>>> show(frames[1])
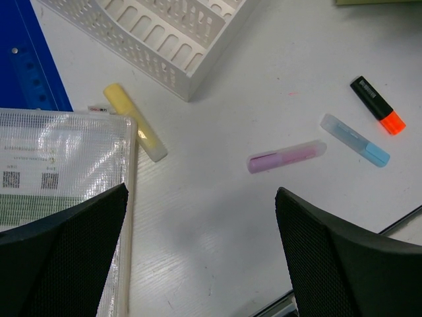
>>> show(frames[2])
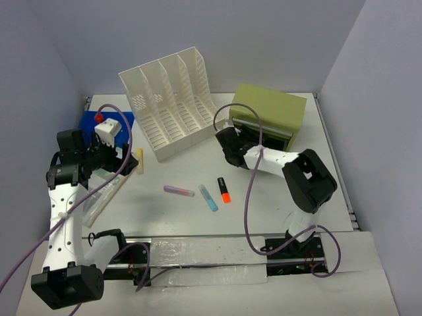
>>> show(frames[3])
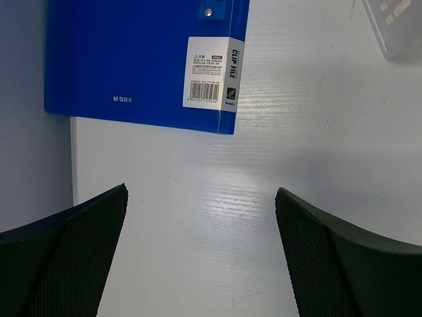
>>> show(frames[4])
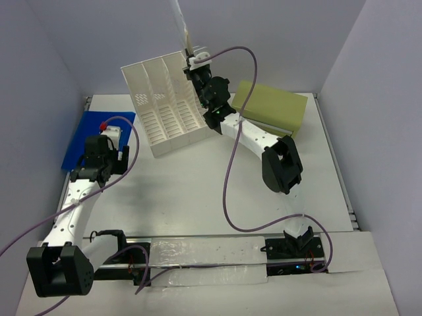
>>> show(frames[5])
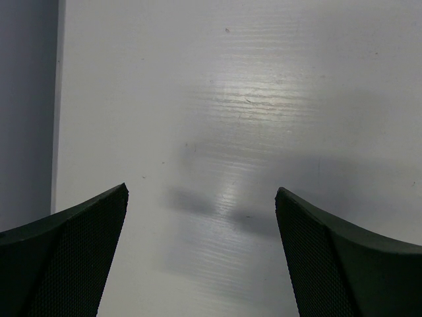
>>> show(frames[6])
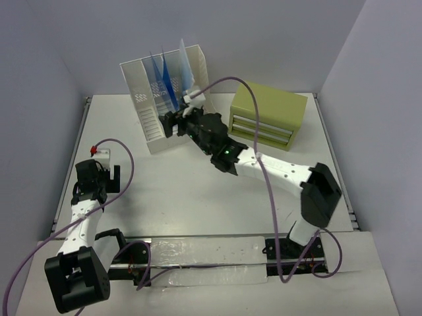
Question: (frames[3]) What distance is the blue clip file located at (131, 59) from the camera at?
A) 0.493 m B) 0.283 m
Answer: B) 0.283 m

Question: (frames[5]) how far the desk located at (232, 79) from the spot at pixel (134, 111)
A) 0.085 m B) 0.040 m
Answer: A) 0.085 m

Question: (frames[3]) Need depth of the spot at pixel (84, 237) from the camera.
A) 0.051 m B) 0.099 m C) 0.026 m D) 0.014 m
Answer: B) 0.099 m

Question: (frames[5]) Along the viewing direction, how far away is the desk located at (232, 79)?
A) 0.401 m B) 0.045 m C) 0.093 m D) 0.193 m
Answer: D) 0.193 m

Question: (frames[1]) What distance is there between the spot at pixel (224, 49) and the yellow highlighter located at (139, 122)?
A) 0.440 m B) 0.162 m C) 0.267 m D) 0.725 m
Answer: B) 0.162 m

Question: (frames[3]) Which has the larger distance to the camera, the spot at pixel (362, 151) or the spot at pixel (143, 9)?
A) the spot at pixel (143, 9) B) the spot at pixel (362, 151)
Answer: A) the spot at pixel (143, 9)

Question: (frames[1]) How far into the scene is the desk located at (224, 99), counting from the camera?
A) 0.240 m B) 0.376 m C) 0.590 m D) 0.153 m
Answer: B) 0.376 m

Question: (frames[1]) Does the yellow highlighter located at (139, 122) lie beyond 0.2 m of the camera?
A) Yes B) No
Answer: A) Yes

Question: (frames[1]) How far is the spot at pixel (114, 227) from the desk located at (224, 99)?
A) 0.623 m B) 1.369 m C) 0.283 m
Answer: C) 0.283 m

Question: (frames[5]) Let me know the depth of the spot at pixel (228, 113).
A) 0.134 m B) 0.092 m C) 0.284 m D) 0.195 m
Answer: D) 0.195 m

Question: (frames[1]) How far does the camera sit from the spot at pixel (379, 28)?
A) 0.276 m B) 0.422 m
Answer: B) 0.422 m

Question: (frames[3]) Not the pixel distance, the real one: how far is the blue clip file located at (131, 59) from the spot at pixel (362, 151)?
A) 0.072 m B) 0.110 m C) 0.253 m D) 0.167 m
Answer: C) 0.253 m

